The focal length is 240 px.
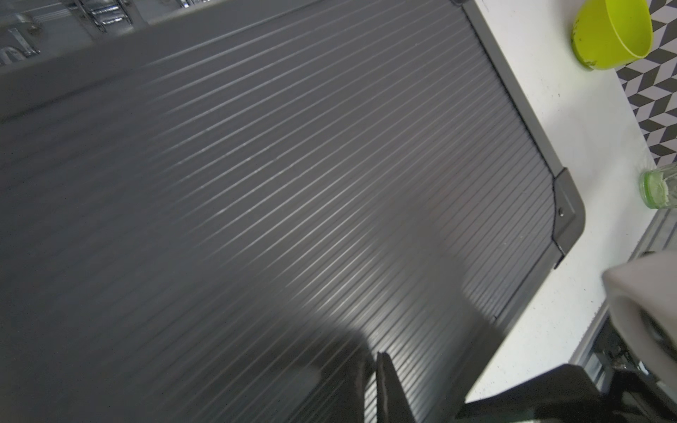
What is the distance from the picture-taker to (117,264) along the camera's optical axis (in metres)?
0.07

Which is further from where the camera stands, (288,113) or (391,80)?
(391,80)

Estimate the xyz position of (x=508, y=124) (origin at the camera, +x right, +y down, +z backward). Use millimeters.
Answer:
(109, -56, -158)

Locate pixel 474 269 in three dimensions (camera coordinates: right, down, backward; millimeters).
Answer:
(72, 29, -132)

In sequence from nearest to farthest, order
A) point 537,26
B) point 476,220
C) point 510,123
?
point 476,220 < point 510,123 < point 537,26

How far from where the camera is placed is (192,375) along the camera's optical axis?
7.9 cm

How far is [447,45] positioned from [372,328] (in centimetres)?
15.6

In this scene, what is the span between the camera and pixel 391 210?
0.374 feet

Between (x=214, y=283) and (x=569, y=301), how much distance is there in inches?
14.11

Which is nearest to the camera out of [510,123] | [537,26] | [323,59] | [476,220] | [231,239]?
[231,239]

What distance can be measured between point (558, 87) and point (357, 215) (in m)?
0.38

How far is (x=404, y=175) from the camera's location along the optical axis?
119 millimetres

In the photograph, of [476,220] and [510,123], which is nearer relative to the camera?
[476,220]

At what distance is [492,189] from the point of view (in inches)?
5.71

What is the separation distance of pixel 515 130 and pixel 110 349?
0.22m

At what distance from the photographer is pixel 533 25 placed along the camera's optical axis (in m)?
0.30

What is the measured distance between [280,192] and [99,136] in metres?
0.06

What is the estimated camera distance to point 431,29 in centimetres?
13.7

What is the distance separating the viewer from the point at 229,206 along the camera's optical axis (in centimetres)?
8.6

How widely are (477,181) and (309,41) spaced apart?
115mm

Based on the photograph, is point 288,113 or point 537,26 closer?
point 288,113

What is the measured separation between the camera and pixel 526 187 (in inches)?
6.06

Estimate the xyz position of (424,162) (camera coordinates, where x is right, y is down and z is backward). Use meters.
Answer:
(0.042, -0.025, -0.126)
